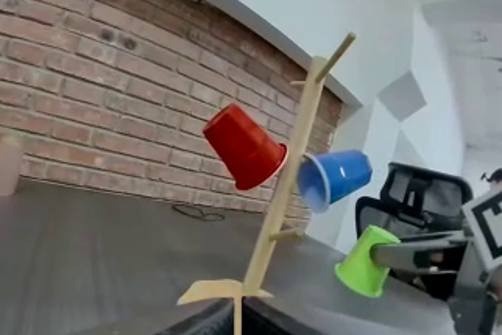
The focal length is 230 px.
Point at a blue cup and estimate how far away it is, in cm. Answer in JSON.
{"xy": [326, 178], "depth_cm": 23.6}
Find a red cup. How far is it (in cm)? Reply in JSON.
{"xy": [253, 156], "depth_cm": 23.3}
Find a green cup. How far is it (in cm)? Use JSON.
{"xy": [360, 276], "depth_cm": 26.2}
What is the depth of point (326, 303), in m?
0.38
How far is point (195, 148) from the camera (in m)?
0.80
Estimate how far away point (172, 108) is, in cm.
72.8
